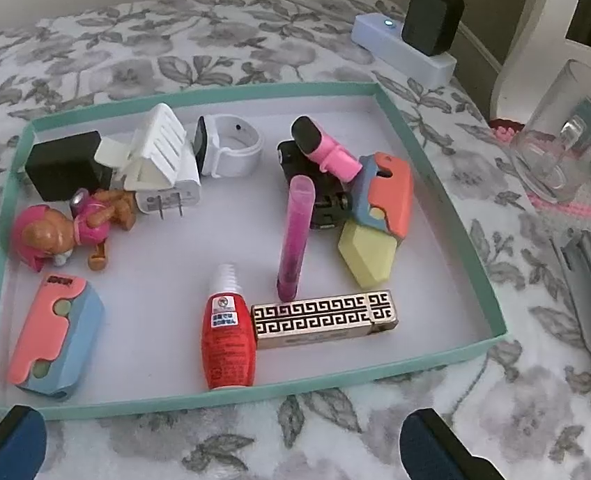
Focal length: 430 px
How distant is the point at <109, 290> from the pale yellow block at <365, 250> in cm? Roughly is fine.
=> 16 cm.
how far the red glue bottle at <227, 344> from the magenta tube at <295, 235>
Give it in cm. Roughly is fine.
=> 6 cm.
In this picture, how far from the camera is the red glue bottle at <227, 344> in cm? Roughly is fine.
=> 21 cm.
Is the black charger block at <63, 163> nearer the camera than the magenta tube at <295, 235> is? True or false?
=> False.
When you look at this picture and think about how far things are from the camera, which would you say is nearer, the point at <180, 374> or the pale yellow block at <365, 250>?
=> The point at <180, 374>.
How far is the white plug adapter at <169, 198> from me, looking through this camera in cm? Roughly is fine.
=> 27 cm.
Along the viewing direction, how far away is the shallow tray at <451, 222> in cm? Roughly is fine.
=> 28 cm.
Using depth, how far is the black charger block at <63, 163> from the white plug adapter at <169, 198> in cm? Roughly is fine.
=> 8 cm.
